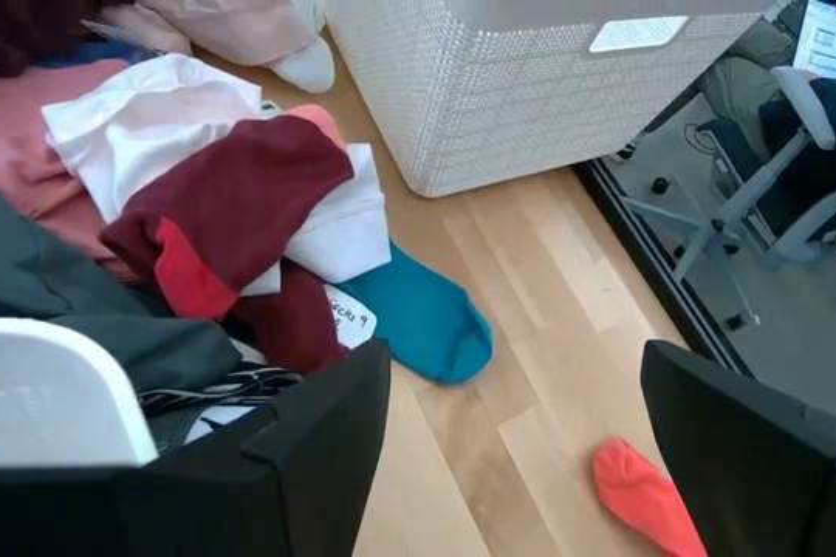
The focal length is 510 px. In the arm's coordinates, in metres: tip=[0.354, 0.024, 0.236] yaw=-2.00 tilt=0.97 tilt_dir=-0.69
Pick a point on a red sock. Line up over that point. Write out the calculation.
Red sock: at (646, 488)
Spot straight below the gripper: (346, 514)
Error right in the image ≈ 0.205 m
Error up in the image ≈ 0.023 m
Image right, in the arm's axes = (cos(yaw), sin(yaw)) = (cos(-2.00), sin(-2.00)) = (-0.416, -0.909)
Image up, in the arm's axes = (-sin(yaw), cos(yaw)) = (0.909, -0.416)
Move = error right · image right + error up · image up = 0.205 · (-0.416, -0.909) + 0.023 · (0.909, -0.416) = (-0.064, -0.196) m
New position = tip + move = (0.354, 0.024) + (-0.064, -0.196) = (0.290, -0.172) m
Length of the move = √((-0.064)² + (-0.196)²) = 0.206 m
Lined up before the move (within 0.02 m)? 0.206 ≥ 0.02, so no
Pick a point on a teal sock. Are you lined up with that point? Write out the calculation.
Teal sock: at (429, 324)
Spot straight below the gripper: (346, 514)
Error right in the image ≈ 0.044 m
Error up in the image ≈ 0.137 m
Image right, in the arm's axes = (cos(yaw), sin(yaw)) = (cos(-2.00), sin(-2.00)) = (-0.416, -0.909)
Image up, in the arm's axes = (-sin(yaw), cos(yaw)) = (0.909, -0.416)
Move = error right · image right + error up · image up = 0.044 · (-0.416, -0.909) + 0.137 · (0.909, -0.416) = (0.106, -0.097) m
New position = tip + move = (0.354, 0.024) + (0.106, -0.097) = (0.460, -0.073) m
Length of the move = √(0.106² + (-0.097)²) = 0.144 m
Lined up (within 0.02 m)? 0.144 ≥ 0.02, so no
